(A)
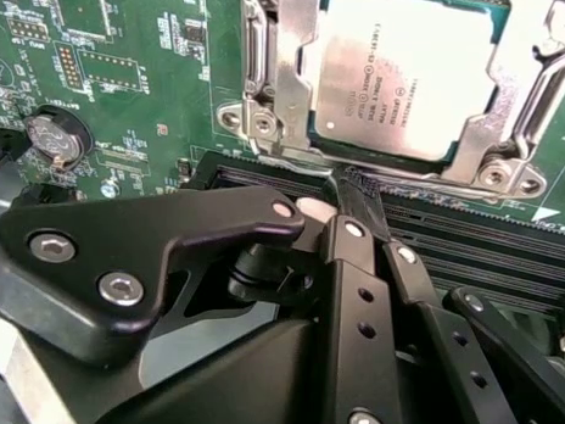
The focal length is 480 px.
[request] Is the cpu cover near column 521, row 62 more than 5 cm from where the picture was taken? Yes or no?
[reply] yes
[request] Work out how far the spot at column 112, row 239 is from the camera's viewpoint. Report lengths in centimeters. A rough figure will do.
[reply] 8 cm.
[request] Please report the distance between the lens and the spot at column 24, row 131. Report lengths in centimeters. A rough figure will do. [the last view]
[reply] The depth is 19 cm.
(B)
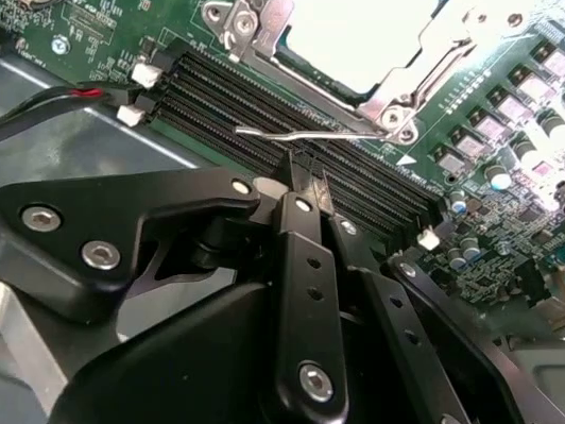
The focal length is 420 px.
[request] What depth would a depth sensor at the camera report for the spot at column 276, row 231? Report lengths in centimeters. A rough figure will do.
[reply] 11 cm or so.
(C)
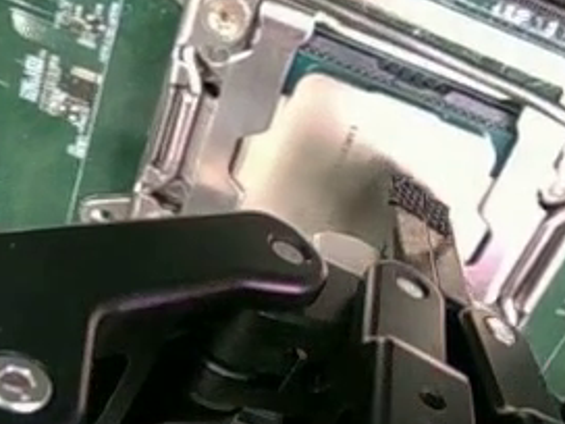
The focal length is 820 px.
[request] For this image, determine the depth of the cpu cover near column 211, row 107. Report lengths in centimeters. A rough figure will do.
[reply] Somewhere near 15 cm.
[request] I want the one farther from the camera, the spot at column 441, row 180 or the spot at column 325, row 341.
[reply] The spot at column 441, row 180.
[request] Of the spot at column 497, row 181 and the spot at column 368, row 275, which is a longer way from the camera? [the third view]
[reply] The spot at column 497, row 181, I'd say.
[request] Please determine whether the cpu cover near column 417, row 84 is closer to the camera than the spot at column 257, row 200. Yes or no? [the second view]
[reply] no
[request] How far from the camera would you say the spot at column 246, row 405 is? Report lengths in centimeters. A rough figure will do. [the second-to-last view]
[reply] 6 cm.
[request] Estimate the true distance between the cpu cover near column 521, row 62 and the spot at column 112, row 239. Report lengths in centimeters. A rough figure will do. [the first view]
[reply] approx 10 cm
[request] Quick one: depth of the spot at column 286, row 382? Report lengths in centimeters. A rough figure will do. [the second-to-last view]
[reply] It's roughly 6 cm from the lens.
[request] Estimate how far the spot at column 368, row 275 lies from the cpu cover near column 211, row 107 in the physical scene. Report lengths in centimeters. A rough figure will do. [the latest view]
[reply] I get 5 cm.
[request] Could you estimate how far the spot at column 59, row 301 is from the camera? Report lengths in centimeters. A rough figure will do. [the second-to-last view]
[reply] It's 7 cm away.
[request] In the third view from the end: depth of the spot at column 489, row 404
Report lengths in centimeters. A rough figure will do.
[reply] That's 8 cm.
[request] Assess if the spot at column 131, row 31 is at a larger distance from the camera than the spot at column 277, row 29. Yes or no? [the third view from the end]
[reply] yes
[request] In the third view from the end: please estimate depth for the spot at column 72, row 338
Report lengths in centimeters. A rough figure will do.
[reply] Roughly 7 cm from the viewpoint.
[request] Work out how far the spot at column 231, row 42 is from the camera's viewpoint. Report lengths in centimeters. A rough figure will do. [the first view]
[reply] Approximately 14 cm.
